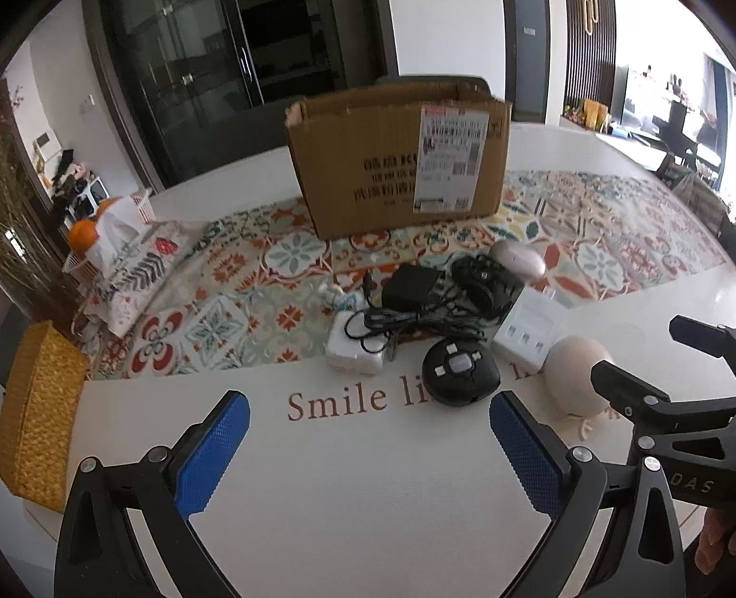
What's the camera's distance to the surface at <531, 203>? (Unit: centimeters)
36.2
Seen from the camera, which is farther off, the surface at <146, 217> or the box at <397, 159>?
surface at <146, 217>
depth from camera for the surface at <547, 410>
(Unit: centimeters)
18.8
I'd like to know the distance between the surface at <547, 410> and the box at <397, 159>. (Unit: centimeters)
27.4
For this image, is the surface at <419, 156> less than 10cm away from the camera?
Nope.
Give me the depth of the surface at <479, 390>. (Unit: centimeters)
18.8
which one is more distant the surface at <361, 396> or the surface at <122, 344>
surface at <122, 344>
